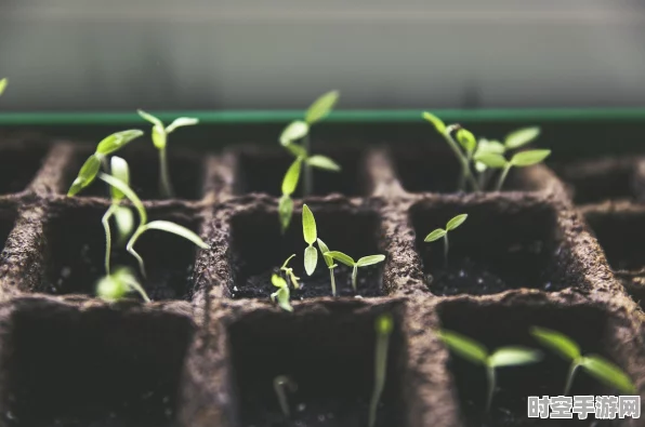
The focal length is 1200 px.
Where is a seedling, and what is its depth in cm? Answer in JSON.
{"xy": [583, 361], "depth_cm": 29.4}
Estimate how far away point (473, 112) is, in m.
0.391
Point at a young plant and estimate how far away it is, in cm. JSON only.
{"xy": [487, 357], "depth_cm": 29.2}
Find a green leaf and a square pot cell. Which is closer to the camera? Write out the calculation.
Green leaf: pixel (176, 231), depth ≈ 31.1 cm
Square pot cell: pixel (491, 248), depth ≈ 35.9 cm
Compare the depths: 31.1 < 35.9
Closer to the camera: green leaf
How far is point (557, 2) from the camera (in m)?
0.374
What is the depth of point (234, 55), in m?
0.379
